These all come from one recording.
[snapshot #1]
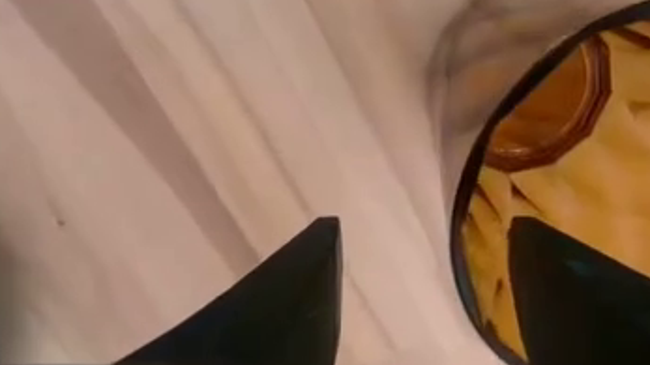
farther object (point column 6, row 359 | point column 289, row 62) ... Point column 6, row 359.
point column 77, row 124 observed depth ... 23.0 centimetres.
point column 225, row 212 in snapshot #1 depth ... 24.4 centimetres.
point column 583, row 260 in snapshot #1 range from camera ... 8.3 centimetres.
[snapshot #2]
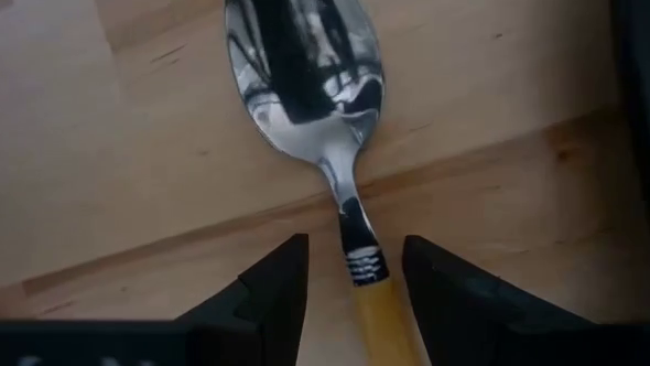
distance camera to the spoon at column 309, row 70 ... 9.8 centimetres.
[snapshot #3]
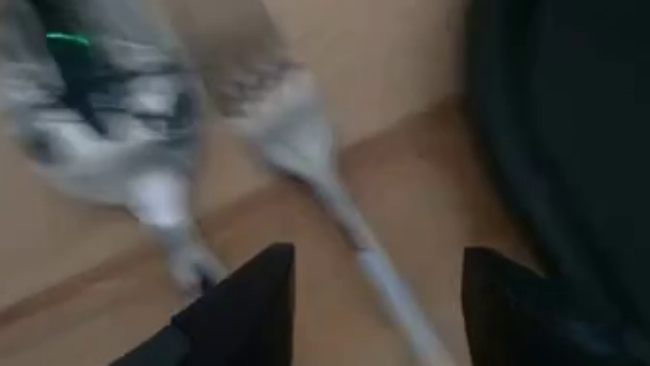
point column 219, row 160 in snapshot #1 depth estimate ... 23.5 centimetres.
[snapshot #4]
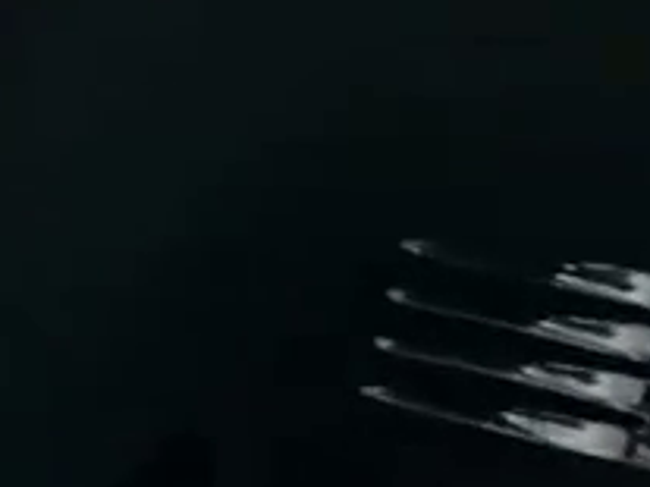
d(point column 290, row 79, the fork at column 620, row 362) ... 5.4 centimetres.
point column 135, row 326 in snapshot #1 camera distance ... 26.4 centimetres.
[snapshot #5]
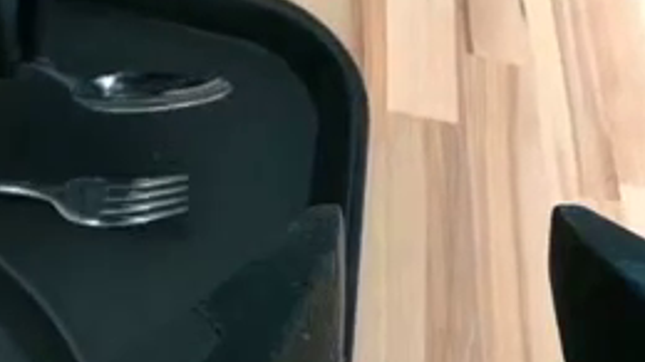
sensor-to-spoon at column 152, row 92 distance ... 39.4 centimetres.
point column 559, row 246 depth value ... 10.0 centimetres.
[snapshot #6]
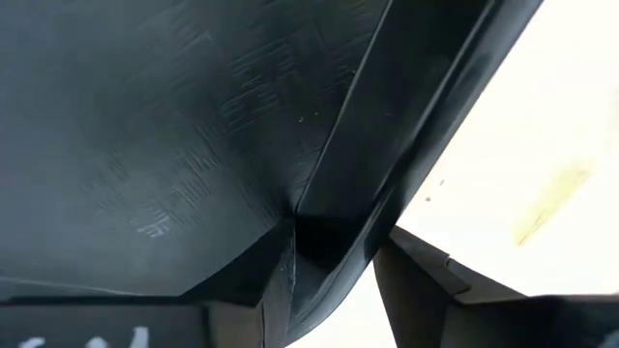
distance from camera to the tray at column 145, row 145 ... 9.4 centimetres.
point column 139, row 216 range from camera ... 10.7 centimetres.
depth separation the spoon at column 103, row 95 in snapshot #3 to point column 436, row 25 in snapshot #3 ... 3.0 centimetres.
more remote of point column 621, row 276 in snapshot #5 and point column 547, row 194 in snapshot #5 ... Point column 547, row 194 in snapshot #5.
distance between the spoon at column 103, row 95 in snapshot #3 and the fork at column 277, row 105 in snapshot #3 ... 4.2 centimetres.
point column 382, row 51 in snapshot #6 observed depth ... 7.6 centimetres.
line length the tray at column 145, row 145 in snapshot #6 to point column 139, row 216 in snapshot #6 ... 2.8 centimetres.
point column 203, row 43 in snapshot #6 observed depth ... 7.9 centimetres.
